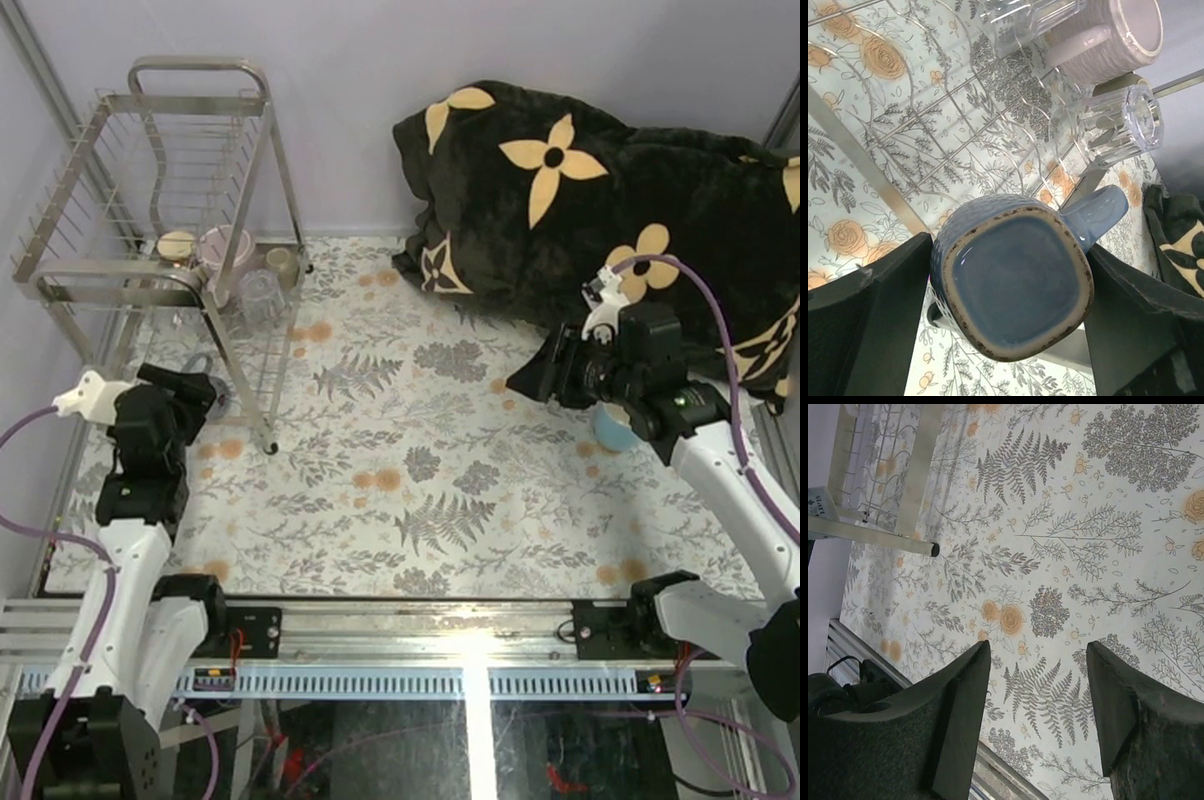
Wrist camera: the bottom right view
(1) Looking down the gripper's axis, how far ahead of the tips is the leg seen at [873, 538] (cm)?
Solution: Roughly 26.9 centimeters
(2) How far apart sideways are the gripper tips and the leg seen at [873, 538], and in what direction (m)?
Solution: 0.228 meters left
